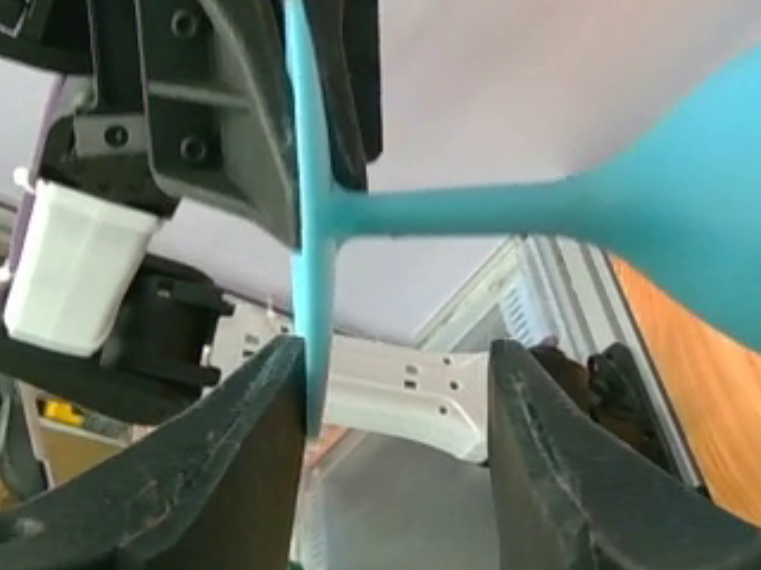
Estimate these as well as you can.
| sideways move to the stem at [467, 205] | right: 1.2 cm |
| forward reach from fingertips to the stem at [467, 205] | 2.7 cm |
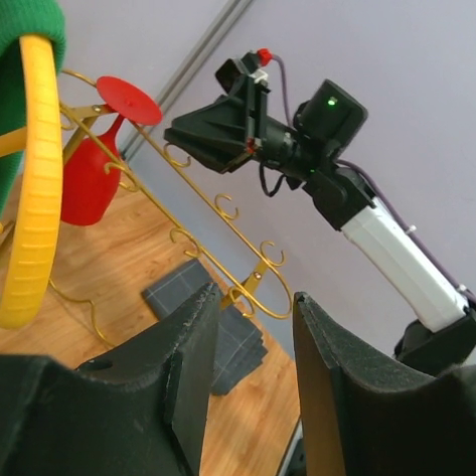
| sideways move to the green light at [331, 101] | right: 8.3 cm |
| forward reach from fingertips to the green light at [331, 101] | 35.1 cm |
